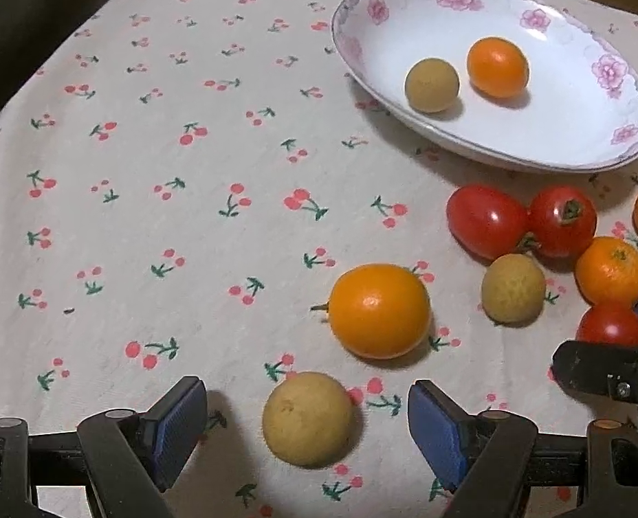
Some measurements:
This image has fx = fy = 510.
[request] How far away does the tan fruit seen at 308,418 sit from the point where this was shot?
[reply] Around 146 millimetres
[request] Determine whether point 566,260 is positioned at a distance of less than 100 millimetres from the camera.
[reply] Nope
[request] Point 540,461 or point 525,378: which one is nearer the camera?
[reply] Point 540,461
[request] What's the length of the vector from point 447,432 to the tan fruit seen at 308,418?
[reply] Around 49 millimetres
[request] Depth estimate for point 365,227, please.
[reply] Around 216 millimetres
[request] the camera and point 605,505 less than 120 millimetres apart?
[reply] Yep
